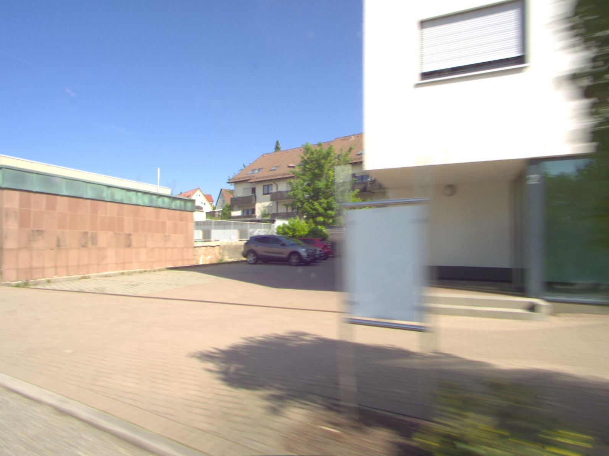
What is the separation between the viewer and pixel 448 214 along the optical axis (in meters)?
10.1

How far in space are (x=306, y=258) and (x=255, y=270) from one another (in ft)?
11.0

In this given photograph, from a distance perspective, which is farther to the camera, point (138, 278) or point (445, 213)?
point (138, 278)

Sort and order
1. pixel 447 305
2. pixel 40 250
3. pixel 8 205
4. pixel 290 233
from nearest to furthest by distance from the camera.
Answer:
pixel 447 305
pixel 8 205
pixel 40 250
pixel 290 233

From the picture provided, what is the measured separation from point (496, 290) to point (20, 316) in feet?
30.7

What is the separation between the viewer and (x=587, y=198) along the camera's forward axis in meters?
11.2

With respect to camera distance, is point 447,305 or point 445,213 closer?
point 447,305

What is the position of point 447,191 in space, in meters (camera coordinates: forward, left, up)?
(10.03, -3.76, 0.93)

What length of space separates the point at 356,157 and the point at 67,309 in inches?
1461

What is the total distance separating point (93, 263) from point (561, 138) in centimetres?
1454

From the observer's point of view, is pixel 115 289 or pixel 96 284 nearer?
pixel 115 289

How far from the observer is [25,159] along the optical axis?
28828 millimetres

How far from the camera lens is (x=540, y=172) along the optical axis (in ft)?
22.9

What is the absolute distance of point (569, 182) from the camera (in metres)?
11.5

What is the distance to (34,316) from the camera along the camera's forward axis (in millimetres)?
6698

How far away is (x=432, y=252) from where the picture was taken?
8.44 feet

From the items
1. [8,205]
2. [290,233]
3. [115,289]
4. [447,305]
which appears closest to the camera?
[447,305]

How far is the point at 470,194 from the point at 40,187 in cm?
1308

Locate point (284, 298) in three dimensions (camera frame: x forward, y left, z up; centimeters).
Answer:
(878, 47, -161)

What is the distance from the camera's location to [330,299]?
8739mm

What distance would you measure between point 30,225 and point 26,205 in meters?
0.64

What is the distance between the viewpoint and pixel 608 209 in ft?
7.69

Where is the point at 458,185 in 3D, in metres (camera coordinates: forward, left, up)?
(10.03, -4.04, 1.06)
